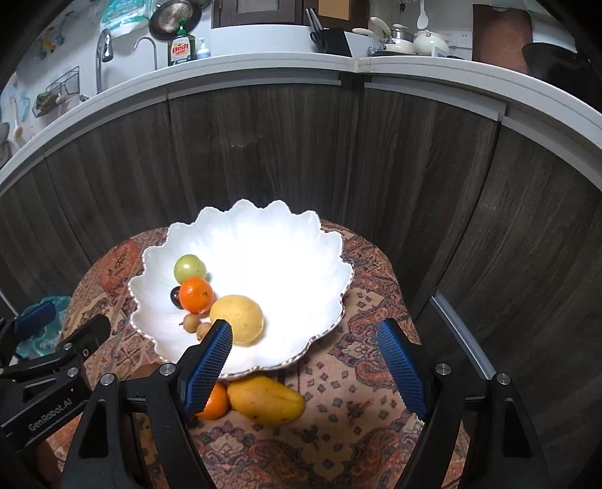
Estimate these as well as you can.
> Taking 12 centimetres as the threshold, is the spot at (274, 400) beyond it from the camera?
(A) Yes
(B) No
(A) Yes
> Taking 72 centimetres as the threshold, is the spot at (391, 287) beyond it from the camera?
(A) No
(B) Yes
(A) No
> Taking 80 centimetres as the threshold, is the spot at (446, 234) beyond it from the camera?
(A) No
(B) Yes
(A) No
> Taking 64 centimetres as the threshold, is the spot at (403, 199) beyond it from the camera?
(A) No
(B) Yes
(A) No
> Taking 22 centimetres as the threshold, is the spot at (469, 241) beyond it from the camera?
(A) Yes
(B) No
(A) Yes
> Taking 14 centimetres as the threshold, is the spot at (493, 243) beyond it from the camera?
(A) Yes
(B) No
(A) Yes
